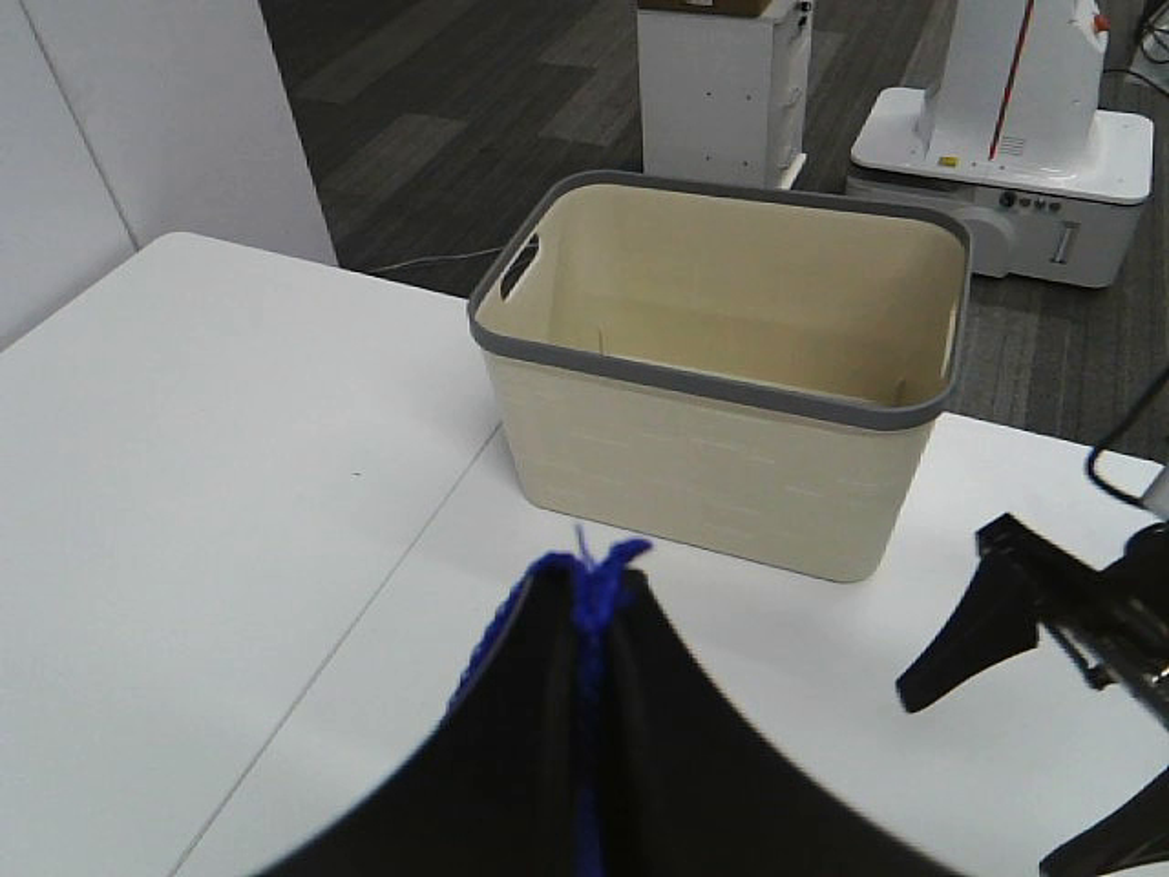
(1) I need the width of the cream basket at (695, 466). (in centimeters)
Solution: 36
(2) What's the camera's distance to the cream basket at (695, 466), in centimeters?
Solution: 69
